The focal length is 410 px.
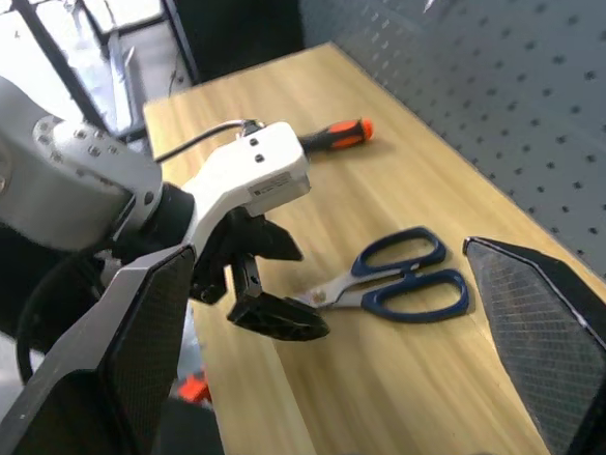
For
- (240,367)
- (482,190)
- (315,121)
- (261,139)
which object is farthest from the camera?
(315,121)

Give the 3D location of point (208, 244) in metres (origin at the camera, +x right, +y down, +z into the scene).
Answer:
(-0.057, 0.010, 0.243)

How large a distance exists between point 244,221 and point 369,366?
14.4 centimetres

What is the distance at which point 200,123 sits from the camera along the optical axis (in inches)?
21.88

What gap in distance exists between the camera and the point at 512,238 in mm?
363

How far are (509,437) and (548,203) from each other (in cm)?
19.0

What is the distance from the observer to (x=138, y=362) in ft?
0.23

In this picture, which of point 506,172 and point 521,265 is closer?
point 521,265

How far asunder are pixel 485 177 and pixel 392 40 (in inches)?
7.46

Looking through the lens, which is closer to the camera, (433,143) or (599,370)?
(599,370)

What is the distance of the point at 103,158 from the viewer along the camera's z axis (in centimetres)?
20.5

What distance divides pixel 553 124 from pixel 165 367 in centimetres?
32.6

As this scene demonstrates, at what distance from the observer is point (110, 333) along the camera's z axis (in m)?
0.07

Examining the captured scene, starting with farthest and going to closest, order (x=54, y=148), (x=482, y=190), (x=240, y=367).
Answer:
(x=482, y=190), (x=240, y=367), (x=54, y=148)

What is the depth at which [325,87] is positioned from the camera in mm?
562

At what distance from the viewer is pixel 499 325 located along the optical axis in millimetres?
94

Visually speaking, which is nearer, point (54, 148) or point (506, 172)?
point (54, 148)

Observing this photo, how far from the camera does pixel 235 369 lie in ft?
1.02

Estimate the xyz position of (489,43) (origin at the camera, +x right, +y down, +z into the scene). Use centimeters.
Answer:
(14.7, -14.5, 32.0)

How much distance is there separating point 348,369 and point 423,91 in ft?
1.00

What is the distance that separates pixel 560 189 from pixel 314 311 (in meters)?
0.22

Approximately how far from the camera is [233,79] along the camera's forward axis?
24.41 inches

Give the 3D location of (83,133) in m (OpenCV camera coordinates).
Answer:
(-0.114, -0.049, 0.205)
